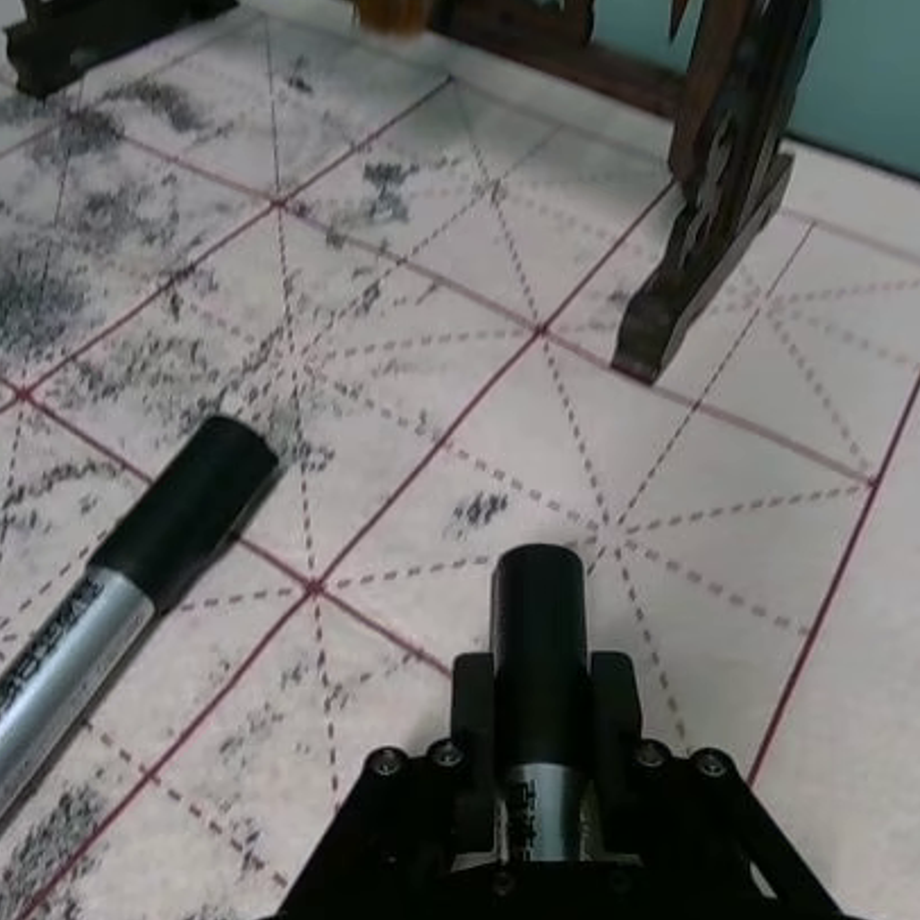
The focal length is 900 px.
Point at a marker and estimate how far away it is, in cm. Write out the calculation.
Location: (139, 574)
Edges: (5, 675), (68, 726)
Size in the image = sqrt((68 - 5)^2 + (726 - 675)^2) = 81 px
Physical size ≈ 1.5 cm
Distance from the camera = focal length * physical size / size in the image = 900 * 1.5 / 81 = 16.7 cm
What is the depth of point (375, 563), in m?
0.203
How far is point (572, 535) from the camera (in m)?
0.210
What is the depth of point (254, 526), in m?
0.208
